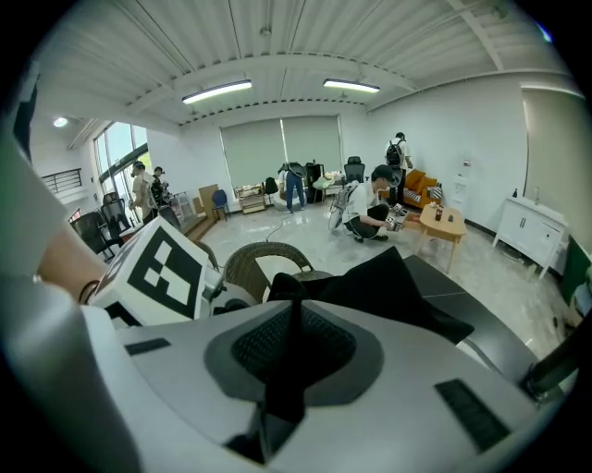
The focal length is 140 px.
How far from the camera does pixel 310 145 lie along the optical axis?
378.4cm

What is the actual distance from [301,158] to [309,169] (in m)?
0.642

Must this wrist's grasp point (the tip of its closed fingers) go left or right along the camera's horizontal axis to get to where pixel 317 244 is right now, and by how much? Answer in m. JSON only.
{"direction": "right", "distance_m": 0.313}

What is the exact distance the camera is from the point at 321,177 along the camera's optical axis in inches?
138.47

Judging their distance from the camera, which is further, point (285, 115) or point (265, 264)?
point (285, 115)

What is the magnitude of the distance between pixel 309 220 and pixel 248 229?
1272 millimetres

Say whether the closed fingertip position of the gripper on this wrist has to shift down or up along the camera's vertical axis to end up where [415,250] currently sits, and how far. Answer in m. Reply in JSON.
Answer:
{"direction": "down", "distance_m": 0.163}

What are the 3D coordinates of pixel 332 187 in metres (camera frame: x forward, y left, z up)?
(3.502, -0.971, 1.232)

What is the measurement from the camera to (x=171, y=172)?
123.16 inches

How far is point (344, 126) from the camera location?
11.599 ft

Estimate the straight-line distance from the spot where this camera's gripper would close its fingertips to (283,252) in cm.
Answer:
73.6

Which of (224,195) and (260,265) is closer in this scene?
(260,265)

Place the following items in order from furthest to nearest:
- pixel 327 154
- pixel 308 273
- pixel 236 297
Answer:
pixel 327 154 > pixel 308 273 > pixel 236 297

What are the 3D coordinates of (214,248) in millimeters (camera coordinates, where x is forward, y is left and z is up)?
(2272, 1459, -259)

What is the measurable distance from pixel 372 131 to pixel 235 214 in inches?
196.78

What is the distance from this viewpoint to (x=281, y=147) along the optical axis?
3.708m

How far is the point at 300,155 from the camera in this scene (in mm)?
3868

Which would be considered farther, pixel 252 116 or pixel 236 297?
pixel 252 116

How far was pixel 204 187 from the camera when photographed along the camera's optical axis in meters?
3.559

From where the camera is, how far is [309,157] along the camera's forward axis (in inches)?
154.43

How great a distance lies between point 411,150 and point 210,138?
17.383ft

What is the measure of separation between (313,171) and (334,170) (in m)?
1.035

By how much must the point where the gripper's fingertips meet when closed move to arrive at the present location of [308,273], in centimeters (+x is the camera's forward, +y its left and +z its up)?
(74.4, -8.7, -20.1)

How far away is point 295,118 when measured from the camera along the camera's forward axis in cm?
339.4

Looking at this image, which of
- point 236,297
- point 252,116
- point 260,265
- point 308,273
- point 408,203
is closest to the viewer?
point 236,297

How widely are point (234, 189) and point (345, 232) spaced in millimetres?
3455

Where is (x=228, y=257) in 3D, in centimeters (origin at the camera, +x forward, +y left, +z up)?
(194.0, 101.1, -35.5)
